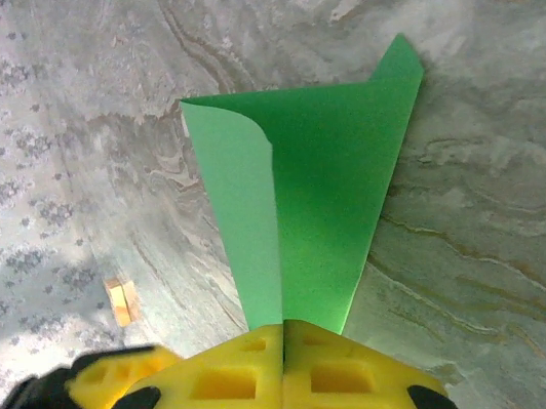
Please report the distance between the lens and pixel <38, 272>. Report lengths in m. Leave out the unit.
0.653
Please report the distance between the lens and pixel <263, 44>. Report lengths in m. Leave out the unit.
0.131
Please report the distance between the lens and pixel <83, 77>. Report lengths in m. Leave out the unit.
0.354
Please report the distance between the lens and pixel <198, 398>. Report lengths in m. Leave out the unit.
0.069
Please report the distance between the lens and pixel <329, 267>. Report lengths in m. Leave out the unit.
0.119
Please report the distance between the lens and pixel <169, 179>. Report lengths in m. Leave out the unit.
0.247
